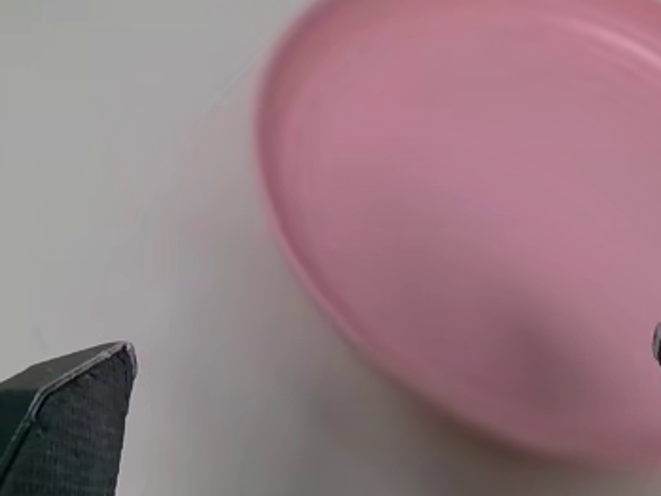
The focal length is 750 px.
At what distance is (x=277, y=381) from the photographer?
194 millimetres

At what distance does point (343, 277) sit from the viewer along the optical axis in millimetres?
210

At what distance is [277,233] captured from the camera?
0.655 ft

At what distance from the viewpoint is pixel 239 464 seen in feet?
0.591

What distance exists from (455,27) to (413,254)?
0.109 meters

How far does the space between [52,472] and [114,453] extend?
0.020 meters

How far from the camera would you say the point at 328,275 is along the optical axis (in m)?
0.208

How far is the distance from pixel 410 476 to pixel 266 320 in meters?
0.056

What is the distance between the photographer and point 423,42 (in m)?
0.281

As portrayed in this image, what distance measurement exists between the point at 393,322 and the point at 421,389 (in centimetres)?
2.4

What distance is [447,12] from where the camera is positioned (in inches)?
11.34

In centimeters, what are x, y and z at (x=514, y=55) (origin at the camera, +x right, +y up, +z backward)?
(7.0, 7.3, -29.2)

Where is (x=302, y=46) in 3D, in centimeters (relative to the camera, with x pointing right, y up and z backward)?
(-0.9, 6.5, -25.1)

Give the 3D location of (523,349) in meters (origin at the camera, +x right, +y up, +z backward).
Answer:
(0.054, -0.028, -0.207)

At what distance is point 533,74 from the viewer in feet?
0.950

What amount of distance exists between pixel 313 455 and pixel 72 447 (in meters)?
0.114

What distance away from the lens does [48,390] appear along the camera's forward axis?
7.5 cm

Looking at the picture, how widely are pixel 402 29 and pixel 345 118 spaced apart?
0.160 ft

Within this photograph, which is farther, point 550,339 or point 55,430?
point 550,339
